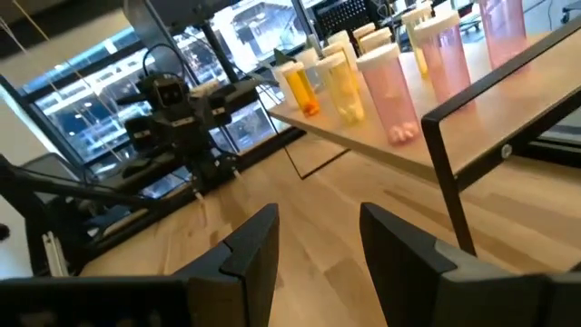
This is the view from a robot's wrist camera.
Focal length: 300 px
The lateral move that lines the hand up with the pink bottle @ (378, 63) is 42 millimeters to the right.
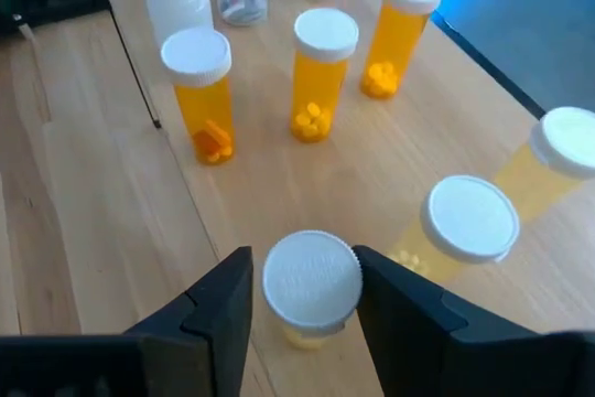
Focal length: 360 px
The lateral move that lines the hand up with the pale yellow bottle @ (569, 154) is 86 millimeters to the right.
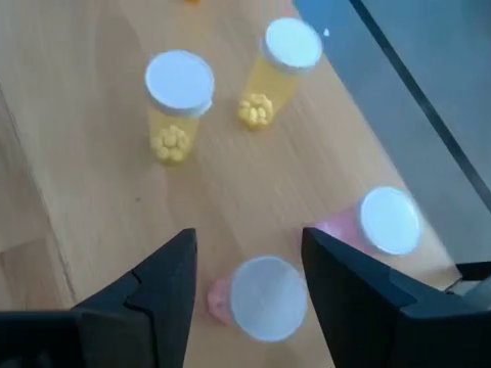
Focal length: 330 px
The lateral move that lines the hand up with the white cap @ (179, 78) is 27 millimeters to the left.
